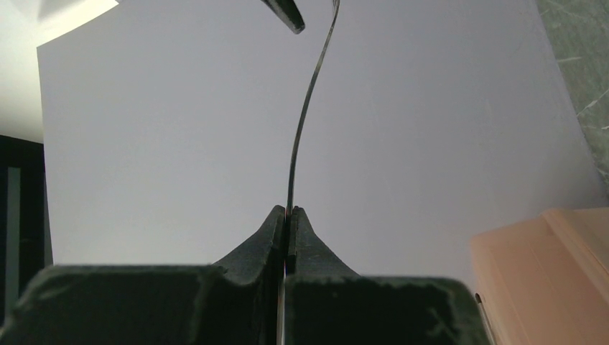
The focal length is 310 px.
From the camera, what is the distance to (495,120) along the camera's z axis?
521 millimetres

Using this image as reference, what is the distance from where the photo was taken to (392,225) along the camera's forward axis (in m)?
0.567

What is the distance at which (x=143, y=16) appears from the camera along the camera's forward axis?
79.3 centimetres

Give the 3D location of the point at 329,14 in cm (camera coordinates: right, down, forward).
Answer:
(5.2, -32.8, 63.0)

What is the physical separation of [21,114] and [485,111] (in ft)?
6.051

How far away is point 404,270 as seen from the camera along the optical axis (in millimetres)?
555

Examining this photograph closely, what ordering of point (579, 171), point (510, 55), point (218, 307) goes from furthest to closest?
point (510, 55)
point (579, 171)
point (218, 307)

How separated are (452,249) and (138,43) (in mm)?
865

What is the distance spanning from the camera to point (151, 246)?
2.429 feet

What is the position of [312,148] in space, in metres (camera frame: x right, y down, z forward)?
(0.017, -0.052, 0.626)

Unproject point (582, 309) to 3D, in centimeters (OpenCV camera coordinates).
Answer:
(27.0, 13.0, 29.7)

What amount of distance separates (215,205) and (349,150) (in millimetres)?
318

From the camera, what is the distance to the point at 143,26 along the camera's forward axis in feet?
2.599

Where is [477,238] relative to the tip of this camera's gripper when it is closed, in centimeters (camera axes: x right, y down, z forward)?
(23.3, 6.6, 25.2)

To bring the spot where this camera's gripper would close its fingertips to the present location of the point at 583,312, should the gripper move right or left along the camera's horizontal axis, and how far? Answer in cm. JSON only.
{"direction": "right", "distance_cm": 27.5}

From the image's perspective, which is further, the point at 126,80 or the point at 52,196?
the point at 52,196

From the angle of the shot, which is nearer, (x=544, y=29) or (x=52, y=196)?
(x=544, y=29)

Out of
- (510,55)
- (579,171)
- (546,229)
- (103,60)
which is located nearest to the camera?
(546,229)

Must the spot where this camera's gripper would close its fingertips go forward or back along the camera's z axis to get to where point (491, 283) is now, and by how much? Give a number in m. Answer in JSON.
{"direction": "forward", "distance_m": 0.203}

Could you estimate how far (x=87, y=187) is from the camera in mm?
824

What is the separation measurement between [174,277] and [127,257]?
0.867 meters

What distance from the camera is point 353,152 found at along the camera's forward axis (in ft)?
1.963

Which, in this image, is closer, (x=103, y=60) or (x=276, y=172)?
(x=276, y=172)

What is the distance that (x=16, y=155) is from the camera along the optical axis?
1566 millimetres

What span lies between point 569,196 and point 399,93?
1.037 feet

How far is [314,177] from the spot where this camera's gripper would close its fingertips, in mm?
472

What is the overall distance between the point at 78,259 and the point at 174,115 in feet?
1.568
